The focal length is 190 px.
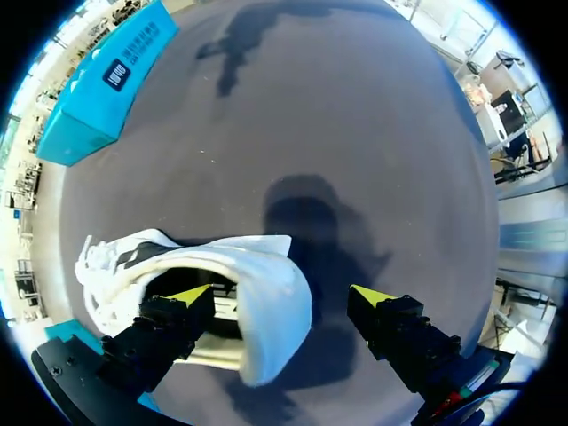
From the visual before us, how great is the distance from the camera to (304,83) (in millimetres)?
188

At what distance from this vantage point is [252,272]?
91mm

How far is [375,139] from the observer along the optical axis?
176mm

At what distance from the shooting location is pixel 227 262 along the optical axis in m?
0.10

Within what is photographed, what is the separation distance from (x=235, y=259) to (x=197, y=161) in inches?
5.63

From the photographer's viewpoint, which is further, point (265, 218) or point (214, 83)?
point (214, 83)

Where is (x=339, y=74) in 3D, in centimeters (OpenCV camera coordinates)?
(7.5, -18.8, 18.6)

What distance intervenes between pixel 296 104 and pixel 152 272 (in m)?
0.21

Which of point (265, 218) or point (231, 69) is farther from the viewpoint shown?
point (231, 69)

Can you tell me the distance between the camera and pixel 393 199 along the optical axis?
0.558ft

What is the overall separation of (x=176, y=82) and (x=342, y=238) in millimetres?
329

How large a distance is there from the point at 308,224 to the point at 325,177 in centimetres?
4.8

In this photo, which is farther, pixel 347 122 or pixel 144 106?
pixel 144 106

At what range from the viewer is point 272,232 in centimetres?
17.7

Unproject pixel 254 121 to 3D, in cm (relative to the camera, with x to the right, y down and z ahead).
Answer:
(-3.1, -10.7, 18.8)

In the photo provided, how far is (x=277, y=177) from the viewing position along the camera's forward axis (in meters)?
0.18

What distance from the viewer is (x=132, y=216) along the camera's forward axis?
0.630ft
